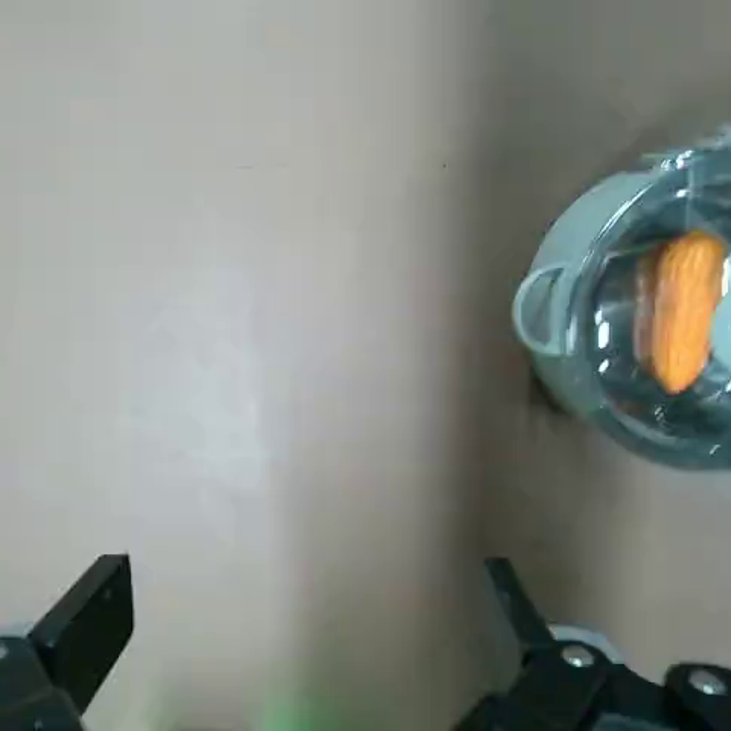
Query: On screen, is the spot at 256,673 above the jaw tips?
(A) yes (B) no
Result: B
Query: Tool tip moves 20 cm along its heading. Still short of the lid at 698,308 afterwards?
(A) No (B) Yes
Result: B
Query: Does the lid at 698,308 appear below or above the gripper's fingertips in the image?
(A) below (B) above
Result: B
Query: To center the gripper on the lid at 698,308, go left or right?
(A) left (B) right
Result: B
